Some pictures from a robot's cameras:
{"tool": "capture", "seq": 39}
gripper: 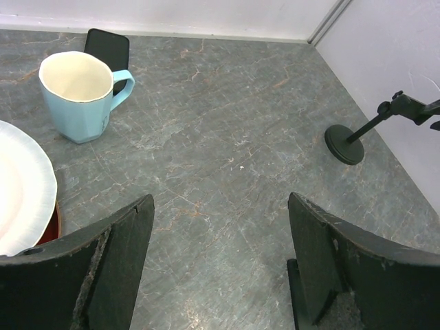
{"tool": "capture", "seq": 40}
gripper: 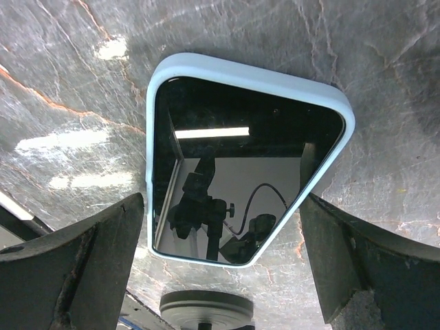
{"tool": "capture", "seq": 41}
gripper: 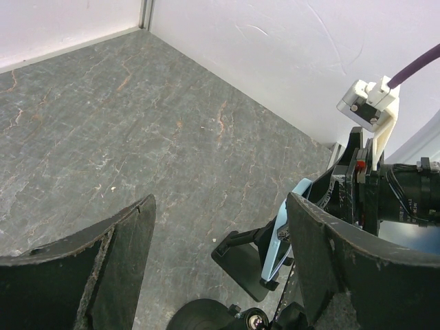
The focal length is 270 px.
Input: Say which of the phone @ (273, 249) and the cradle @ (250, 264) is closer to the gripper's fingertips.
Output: the phone
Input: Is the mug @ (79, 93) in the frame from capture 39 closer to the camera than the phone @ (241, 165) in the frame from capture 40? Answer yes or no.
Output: no
